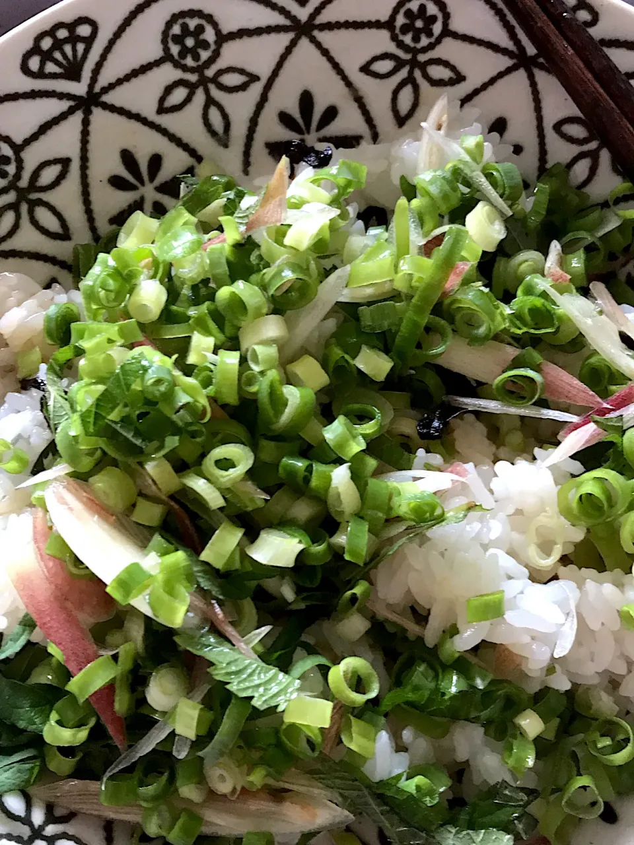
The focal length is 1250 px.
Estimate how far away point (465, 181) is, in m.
0.278
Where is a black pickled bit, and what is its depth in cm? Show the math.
Position in the image: (306, 154)
Edge pixels: (281, 148), (331, 159)
Span in pixels = √((331 − 281)² + (159 − 148)²) = 51 px
Actual span ≈ 1.2 cm
Distance = focal length × actual span / span in pixels = 1250 × 1.2 / 51 = 29.4 cm
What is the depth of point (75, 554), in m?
0.247
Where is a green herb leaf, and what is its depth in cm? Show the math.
Position in the image: (242, 671)
Edge pixels: (179, 634), (290, 700)
Span in pixels = √((290 − 179)² + (700 − 634)²) = 129 px
Actual span ≈ 2.5 cm
Distance = focal length × actual span / span in pixels = 1250 × 2.5 / 129 = 24.2 cm
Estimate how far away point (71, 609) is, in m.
0.250
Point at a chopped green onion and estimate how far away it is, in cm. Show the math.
Position in the image: (226, 735)
Edge pixels: (207, 781), (244, 699)
Span in pixels = √((244 − 207)² + (781 − 699)²) = 90 px
Actual span ≈ 1.8 cm
Distance = focal length × actual span / span in pixels = 1250 × 1.8 / 90 = 25.0 cm
